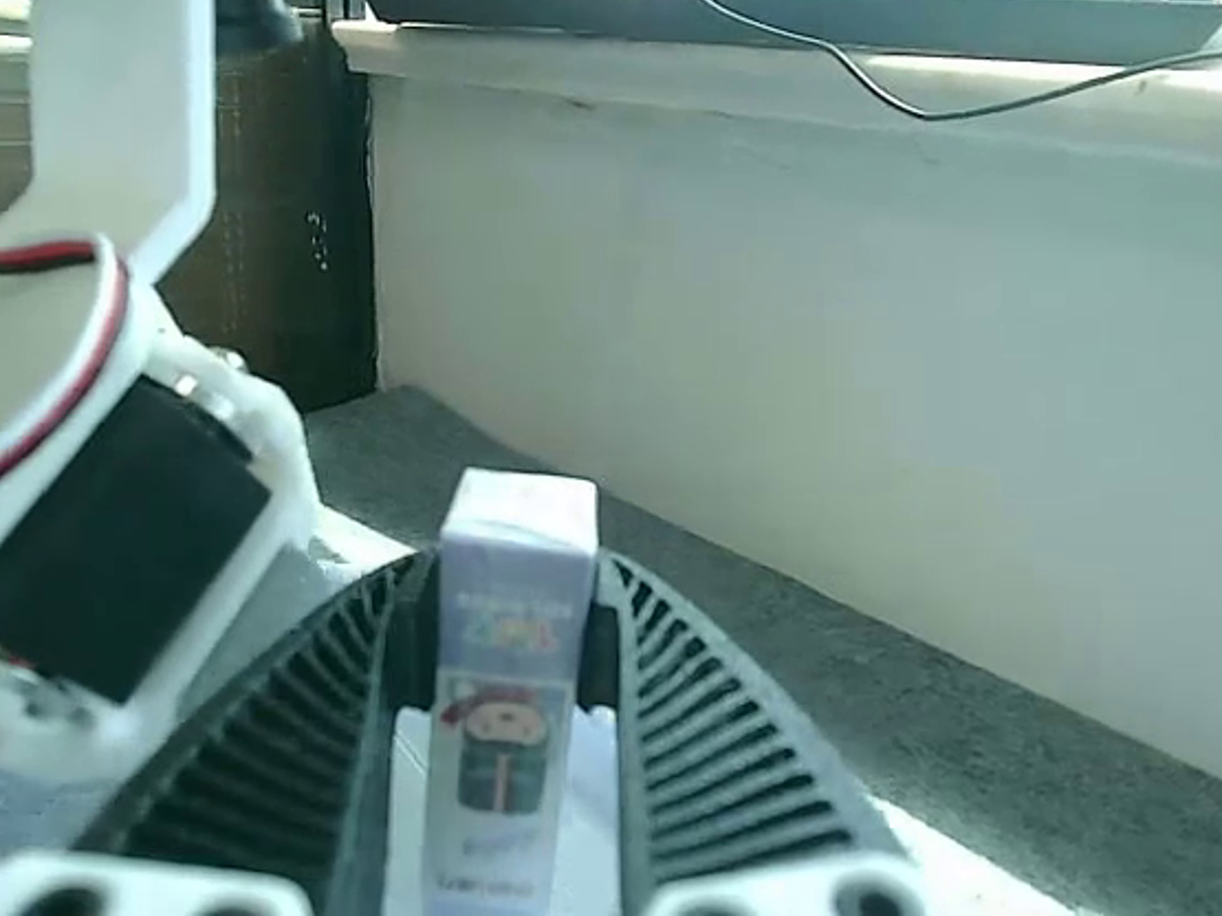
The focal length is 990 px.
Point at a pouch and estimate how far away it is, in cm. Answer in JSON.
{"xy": [494, 829], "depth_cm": 12.7}
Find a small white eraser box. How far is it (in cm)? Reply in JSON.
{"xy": [505, 707], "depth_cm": 11.9}
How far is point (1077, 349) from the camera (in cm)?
40.8
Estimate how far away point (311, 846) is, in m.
0.078
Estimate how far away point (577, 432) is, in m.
0.639
